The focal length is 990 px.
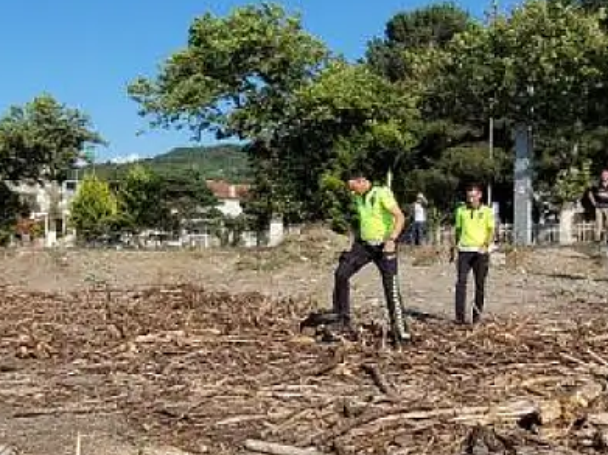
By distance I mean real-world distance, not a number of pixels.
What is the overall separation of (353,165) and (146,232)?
17404mm

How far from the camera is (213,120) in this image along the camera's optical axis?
43169mm

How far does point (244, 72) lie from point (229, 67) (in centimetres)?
84

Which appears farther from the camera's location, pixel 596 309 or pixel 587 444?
pixel 596 309

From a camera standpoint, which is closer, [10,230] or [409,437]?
[409,437]

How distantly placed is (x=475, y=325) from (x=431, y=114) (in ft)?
109

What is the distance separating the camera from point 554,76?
106ft

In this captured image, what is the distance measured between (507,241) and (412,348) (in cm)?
2563

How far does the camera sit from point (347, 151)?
40.0 meters

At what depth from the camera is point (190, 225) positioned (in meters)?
63.3

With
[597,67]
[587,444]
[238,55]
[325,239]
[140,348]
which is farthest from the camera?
[238,55]

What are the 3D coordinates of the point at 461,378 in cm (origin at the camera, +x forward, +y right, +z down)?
(797, 123, 121)

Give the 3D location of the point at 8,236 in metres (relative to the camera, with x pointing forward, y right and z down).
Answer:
(50.29, -15.35, 0.48)

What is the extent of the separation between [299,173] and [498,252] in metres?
22.8

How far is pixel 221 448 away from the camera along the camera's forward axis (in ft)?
21.3

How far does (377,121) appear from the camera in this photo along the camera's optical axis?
1617 inches

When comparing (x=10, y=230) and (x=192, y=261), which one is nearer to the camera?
(x=192, y=261)

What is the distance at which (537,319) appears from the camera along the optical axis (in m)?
11.9

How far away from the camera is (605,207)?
922 inches

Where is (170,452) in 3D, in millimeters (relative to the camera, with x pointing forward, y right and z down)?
(6437, -888, 1492)

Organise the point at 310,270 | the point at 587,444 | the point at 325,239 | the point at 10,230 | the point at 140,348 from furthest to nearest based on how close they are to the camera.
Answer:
1. the point at 10,230
2. the point at 325,239
3. the point at 310,270
4. the point at 140,348
5. the point at 587,444

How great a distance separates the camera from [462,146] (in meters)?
42.1

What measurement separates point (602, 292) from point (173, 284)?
7.21 meters
